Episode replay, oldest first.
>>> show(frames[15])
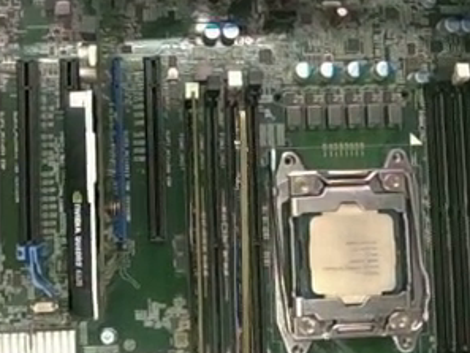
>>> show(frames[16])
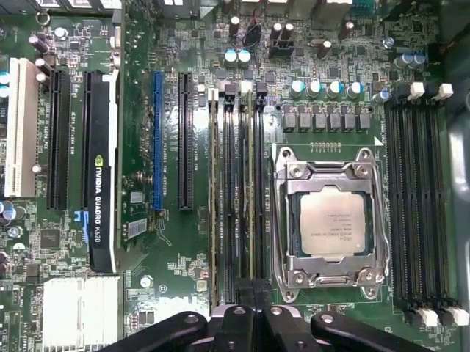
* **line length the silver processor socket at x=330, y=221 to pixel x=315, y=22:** 0.137 m
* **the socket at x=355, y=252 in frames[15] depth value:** 0.314 m
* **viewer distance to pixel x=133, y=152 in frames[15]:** 0.309 m
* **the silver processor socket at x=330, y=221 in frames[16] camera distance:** 0.190 m
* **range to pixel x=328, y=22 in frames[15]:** 0.323 m
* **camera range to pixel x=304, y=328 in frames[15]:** 0.313 m
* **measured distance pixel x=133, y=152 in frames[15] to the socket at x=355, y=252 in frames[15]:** 0.120 m
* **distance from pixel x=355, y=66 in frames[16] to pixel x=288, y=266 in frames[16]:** 0.148 m
